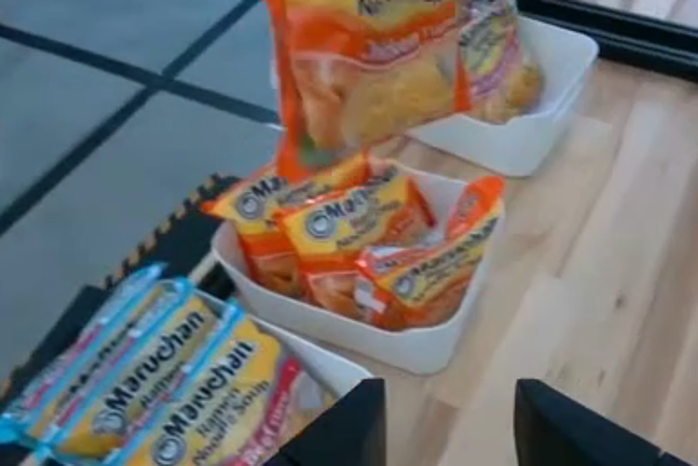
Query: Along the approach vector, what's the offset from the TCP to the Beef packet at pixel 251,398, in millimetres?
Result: 233 millimetres more.
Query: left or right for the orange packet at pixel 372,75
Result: Left for the orange packet at pixel 372,75.
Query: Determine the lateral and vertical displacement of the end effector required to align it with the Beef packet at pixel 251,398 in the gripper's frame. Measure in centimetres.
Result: Aligning the claw with the Beef packet at pixel 251,398 in the gripper's frame takes 10.2 centimetres to the left and 12.7 centimetres down.
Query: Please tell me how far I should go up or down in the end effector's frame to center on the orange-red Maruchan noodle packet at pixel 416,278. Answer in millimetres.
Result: Move 63 millimetres down.
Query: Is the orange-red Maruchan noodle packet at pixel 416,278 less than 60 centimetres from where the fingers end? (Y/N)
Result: Y
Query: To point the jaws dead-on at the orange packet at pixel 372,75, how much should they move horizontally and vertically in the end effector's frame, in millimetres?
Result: The gripper should go 24 millimetres to the left and 65 millimetres up.
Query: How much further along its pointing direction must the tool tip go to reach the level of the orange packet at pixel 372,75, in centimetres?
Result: Estimated 26.3 centimetres.
